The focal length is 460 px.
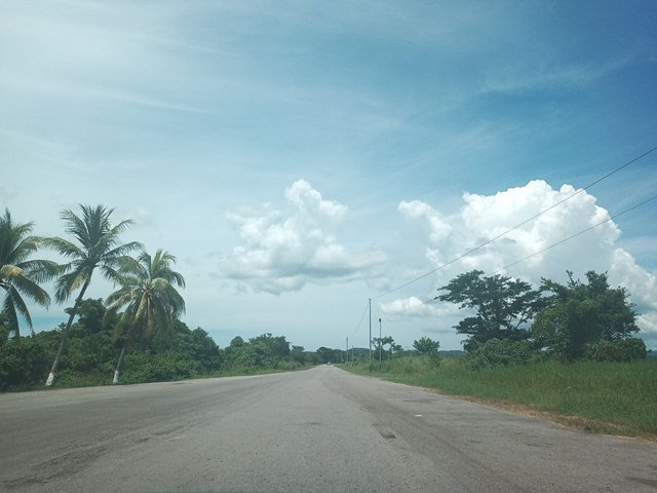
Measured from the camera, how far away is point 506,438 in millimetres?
7879

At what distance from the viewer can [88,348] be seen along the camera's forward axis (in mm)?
32125

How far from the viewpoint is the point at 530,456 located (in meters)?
6.37

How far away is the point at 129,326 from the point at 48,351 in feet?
27.1

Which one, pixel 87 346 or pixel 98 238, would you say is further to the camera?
pixel 87 346

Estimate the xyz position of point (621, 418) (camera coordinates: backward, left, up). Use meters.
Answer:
(-9.77, -6.25, -3.67)

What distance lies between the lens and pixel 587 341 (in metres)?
28.7

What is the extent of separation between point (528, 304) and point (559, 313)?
13154mm

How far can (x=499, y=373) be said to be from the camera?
2109cm

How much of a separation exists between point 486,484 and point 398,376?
33.5 meters

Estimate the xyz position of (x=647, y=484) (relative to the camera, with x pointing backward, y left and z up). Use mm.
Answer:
(-5125, -3569, -2661)

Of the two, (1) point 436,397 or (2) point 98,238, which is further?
(2) point 98,238

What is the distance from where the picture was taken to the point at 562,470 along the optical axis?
5.59 meters

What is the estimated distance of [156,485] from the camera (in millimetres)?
4746

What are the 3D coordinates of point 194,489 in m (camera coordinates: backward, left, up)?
(-4.62, 1.35, -2.45)

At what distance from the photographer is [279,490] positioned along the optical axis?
4.64m

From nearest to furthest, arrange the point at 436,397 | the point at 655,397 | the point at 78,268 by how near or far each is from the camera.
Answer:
the point at 655,397 → the point at 436,397 → the point at 78,268

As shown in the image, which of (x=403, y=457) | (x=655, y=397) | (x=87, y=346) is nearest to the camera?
(x=403, y=457)

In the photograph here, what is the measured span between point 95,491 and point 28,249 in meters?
21.8

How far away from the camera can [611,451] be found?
270 inches

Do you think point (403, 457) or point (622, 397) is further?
point (622, 397)

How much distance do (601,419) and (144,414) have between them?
10.2 meters

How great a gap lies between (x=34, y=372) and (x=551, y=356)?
27714mm
